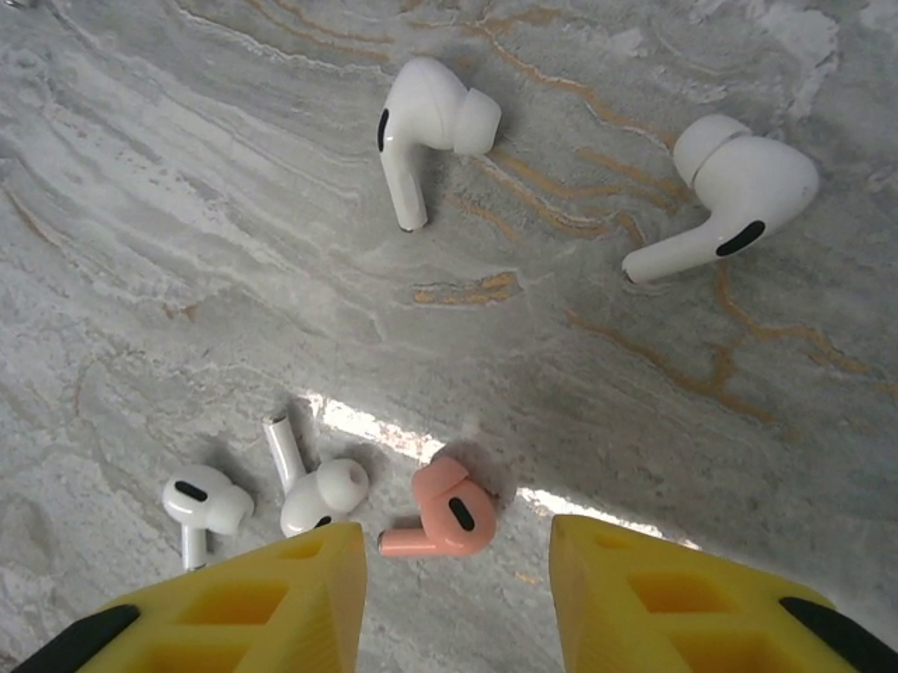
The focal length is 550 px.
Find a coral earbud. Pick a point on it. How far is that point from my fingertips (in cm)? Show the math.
Where the fingertips would meet: at (457, 544), depth ≈ 9.3 cm
Coral earbud: at (456, 508), depth ≈ 11.8 cm
Ahead = object depth − fingertip depth = 11.8 − 9.3 = 2.5 cm
Right of the fingertips ≈ 0.0 cm
Down from the fingertips ≈ 0.2 cm
Straight-line distance = √(ahead² + right² + down²) = √(2.5² + 0.0² + 0.2²) = 2.5 cm
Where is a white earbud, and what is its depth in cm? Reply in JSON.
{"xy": [752, 181], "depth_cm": 8.5}
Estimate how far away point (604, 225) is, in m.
0.106
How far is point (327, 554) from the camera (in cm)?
7.7
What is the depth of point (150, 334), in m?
0.151
